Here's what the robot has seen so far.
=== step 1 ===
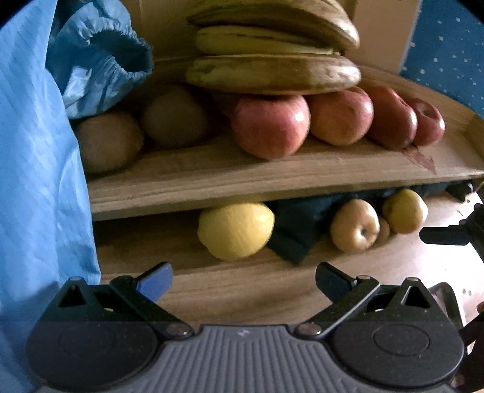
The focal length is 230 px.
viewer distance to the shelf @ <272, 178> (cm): 17.0
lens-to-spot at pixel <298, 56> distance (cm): 11.5
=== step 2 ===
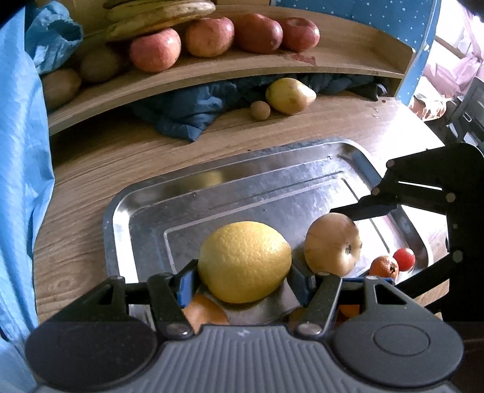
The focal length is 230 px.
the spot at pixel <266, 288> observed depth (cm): 12.8
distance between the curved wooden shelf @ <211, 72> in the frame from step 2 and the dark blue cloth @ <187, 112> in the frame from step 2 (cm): 5.6
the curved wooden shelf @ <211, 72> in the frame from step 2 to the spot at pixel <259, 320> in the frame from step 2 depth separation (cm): 6.6
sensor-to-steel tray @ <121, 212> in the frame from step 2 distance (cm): 18.2
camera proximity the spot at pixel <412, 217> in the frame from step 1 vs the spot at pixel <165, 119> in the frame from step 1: spot at pixel <165, 119> in the frame from step 1
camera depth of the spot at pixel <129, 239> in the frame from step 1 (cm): 20.1
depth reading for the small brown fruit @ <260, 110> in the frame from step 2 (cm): 26.4
